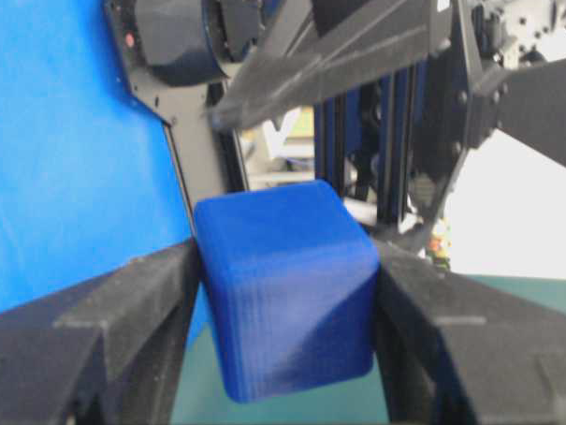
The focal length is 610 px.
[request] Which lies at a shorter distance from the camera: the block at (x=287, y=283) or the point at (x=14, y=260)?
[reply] The block at (x=287, y=283)
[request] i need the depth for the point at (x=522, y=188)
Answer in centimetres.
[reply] ~291.6 cm
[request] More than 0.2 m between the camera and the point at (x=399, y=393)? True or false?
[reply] False
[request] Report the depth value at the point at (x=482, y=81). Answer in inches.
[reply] ~9.9 in
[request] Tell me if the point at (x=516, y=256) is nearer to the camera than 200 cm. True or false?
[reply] False
